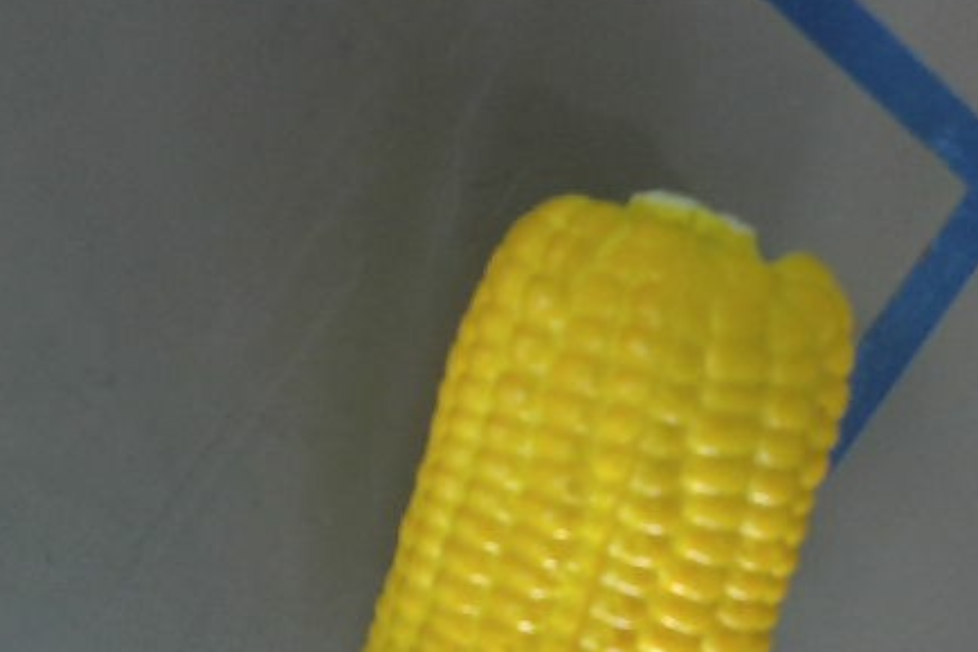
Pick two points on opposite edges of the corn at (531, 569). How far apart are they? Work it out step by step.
Actual size ≈ 4.8 cm
Opposite edges: (401, 531), (768, 638)
Size in pixels = √((768 - 401)² + (638 - 531)²) = 382 px
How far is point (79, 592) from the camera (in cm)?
15.1
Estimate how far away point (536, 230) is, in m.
0.129
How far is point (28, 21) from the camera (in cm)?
13.9
